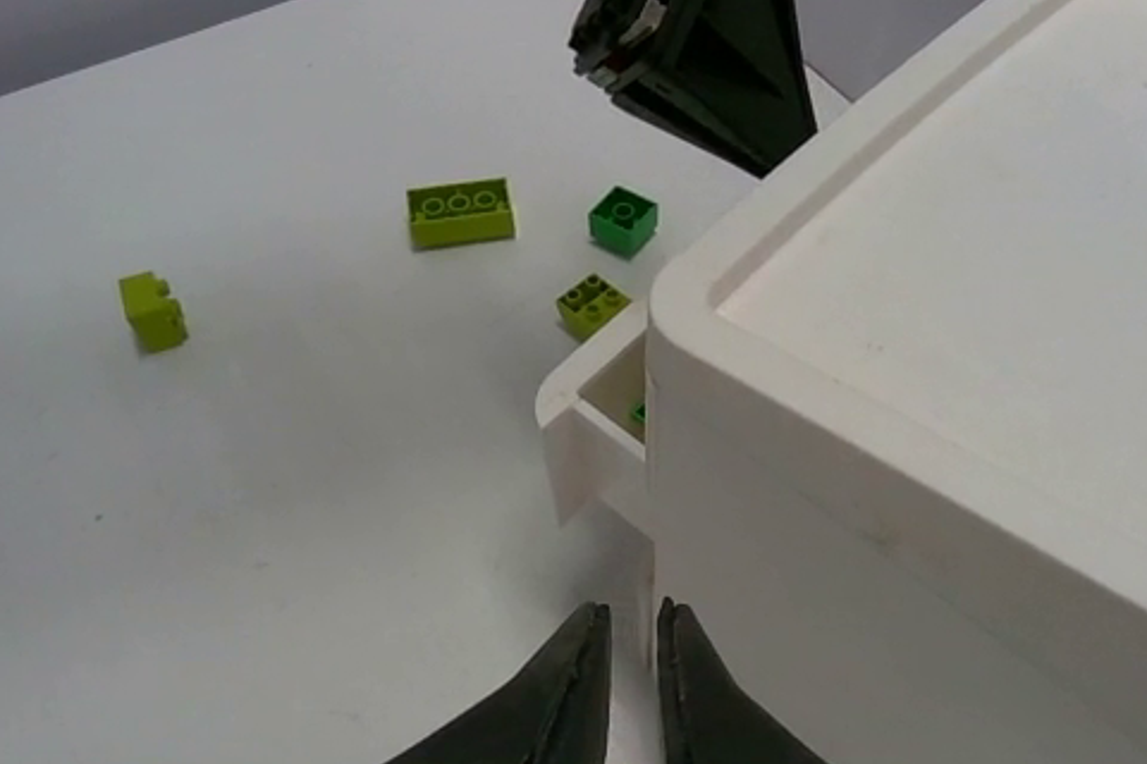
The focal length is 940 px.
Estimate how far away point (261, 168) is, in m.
0.627
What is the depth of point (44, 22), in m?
0.667
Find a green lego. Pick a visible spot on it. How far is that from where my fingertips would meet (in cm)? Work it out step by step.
Where the fingertips would meet: at (634, 626), depth: about 14.9 cm
Green lego: at (469, 211), depth: about 58.7 cm
Ahead = object depth - fingertip depth = 58.7 - 14.9 = 43.8 cm
Right of the fingertips: about -12.3 cm
Down from the fingertips: about -21.2 cm
Total distance = sqrt(ahead^2 + right^2 + down^2) = sqrt(43.8^2 + (-12.3)^2 + (-21.2)^2) = 50.2 cm
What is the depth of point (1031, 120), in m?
0.299
